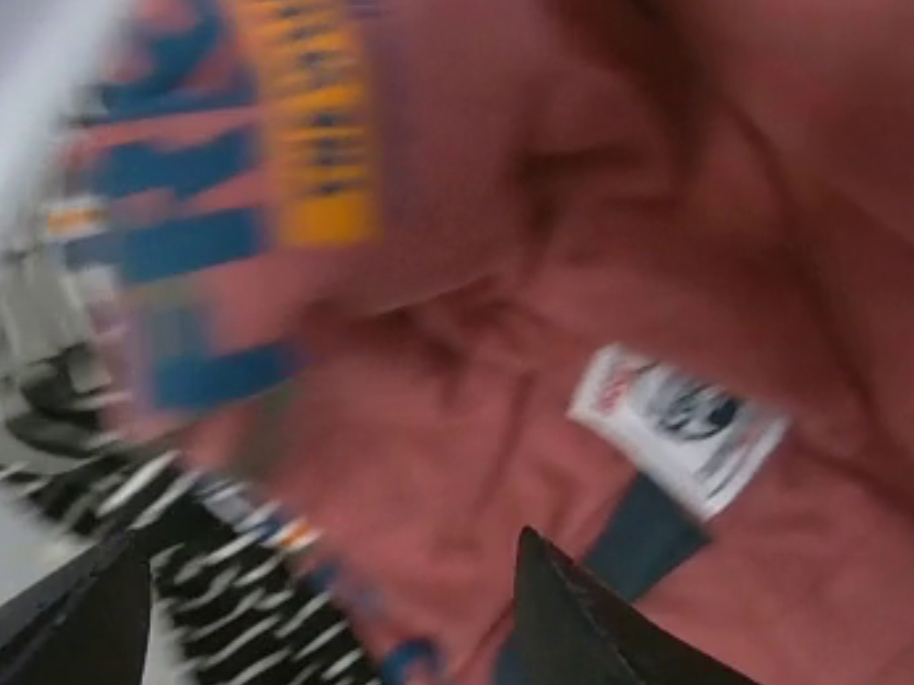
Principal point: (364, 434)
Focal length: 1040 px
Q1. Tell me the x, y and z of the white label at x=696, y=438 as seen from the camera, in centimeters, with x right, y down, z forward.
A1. 7.3, 0.1, 22.6

